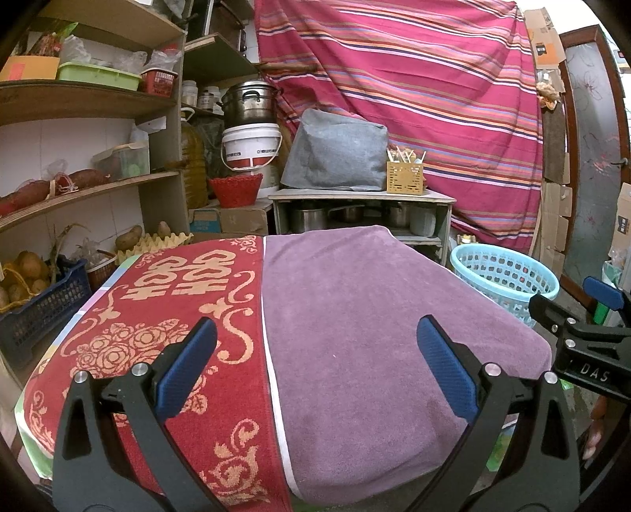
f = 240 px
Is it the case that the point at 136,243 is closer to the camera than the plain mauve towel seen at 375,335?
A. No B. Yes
A
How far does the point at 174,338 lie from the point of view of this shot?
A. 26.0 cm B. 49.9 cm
A
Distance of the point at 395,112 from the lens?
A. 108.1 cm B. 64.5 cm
A
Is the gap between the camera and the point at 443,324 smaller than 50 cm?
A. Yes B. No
A
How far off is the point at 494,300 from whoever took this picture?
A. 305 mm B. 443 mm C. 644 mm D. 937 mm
A
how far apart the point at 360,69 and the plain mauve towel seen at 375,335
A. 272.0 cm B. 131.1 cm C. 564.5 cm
B
